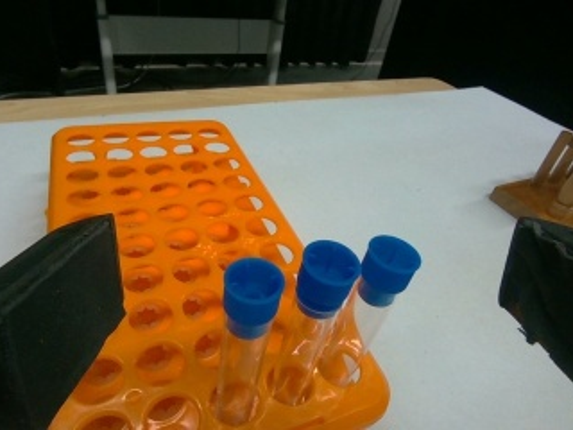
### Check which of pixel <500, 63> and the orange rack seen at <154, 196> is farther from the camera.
Seen from the camera, of pixel <500, 63> and the orange rack seen at <154, 196> the further one is pixel <500, 63>.

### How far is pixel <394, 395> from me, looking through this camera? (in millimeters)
Pixel <394, 395> appears at a camera distance of 207 mm.

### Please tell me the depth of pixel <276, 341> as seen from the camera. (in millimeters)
From the viewpoint of this photo, pixel <276, 341> is 166 mm away.

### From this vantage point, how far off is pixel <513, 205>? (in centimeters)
The z-distance from the camera to pixel <513, 205> is 36.3 cm.

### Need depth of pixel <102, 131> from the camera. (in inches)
From the lens, pixel <102, 131> is about 10.8 in away.

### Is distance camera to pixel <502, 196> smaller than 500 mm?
Yes

